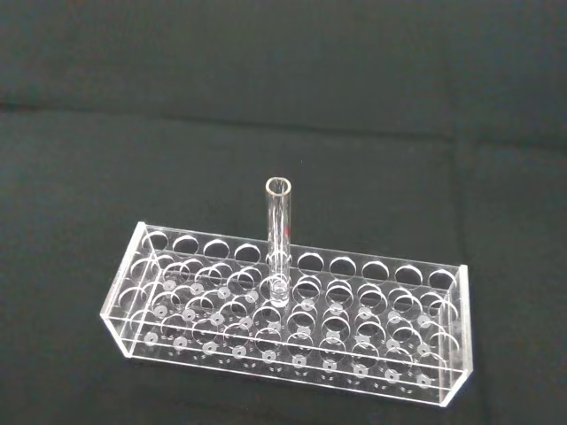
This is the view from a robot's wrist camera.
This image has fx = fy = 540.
please estimate depth for the test tube located at (x=277, y=244)
Use mm. Tell me briefly. Answer: Close to 378 mm.
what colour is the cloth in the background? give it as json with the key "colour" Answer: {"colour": "black"}
Measure how far the test tube located at (x=277, y=244) and the point at (x=460, y=291) are from each other. Use mm. Tell me briefly. Answer: roughly 133 mm
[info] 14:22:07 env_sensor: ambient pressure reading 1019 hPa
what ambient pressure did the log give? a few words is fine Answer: 1019 hPa
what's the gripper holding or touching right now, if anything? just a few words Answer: nothing that can be seen
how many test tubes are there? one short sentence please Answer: there is one test tube.
